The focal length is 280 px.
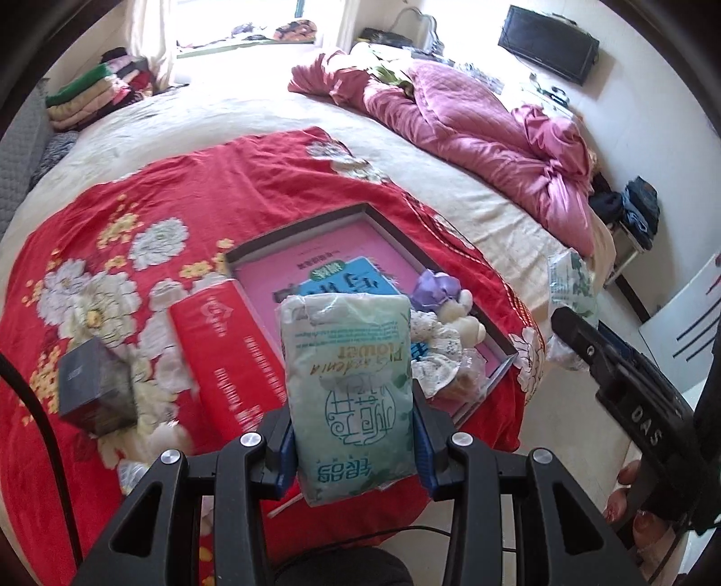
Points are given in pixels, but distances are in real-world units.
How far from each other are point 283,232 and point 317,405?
29.9 cm

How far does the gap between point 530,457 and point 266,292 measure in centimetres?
30.1

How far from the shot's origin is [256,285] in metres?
0.31

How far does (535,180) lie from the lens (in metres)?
0.57

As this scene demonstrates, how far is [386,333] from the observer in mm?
98

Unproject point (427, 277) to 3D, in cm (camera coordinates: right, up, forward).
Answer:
(8.3, 4.5, 32.0)

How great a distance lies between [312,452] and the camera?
83 millimetres

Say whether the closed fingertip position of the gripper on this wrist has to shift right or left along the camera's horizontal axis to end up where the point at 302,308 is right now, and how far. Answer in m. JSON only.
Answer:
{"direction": "left", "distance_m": 0.019}

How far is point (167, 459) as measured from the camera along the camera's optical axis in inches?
2.41

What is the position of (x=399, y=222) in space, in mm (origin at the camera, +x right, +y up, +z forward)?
(66, 149, 425)

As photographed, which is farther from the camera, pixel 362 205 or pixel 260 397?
pixel 362 205

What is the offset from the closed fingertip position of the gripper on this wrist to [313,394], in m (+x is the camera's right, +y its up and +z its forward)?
(-0.014, 0.009, -0.044)

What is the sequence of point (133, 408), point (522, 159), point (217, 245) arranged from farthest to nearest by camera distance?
point (522, 159)
point (217, 245)
point (133, 408)

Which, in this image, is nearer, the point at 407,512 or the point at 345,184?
the point at 407,512

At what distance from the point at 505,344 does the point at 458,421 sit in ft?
0.40

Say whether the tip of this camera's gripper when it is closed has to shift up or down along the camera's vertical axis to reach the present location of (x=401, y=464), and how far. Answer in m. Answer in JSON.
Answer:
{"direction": "down", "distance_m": 0.019}

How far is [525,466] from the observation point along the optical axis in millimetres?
66

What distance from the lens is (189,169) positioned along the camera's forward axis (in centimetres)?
43.5

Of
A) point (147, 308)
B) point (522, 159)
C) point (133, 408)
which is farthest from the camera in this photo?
point (522, 159)

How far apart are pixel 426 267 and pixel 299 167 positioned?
1.019ft

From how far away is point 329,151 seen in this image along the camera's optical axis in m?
0.54

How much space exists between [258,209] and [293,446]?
15.54 inches

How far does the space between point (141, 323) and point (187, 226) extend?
0.585ft

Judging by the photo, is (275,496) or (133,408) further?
(133,408)

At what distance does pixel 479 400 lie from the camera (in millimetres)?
252

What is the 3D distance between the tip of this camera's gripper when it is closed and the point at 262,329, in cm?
10.9

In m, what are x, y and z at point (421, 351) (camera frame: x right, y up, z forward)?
(0.062, -0.036, 0.264)
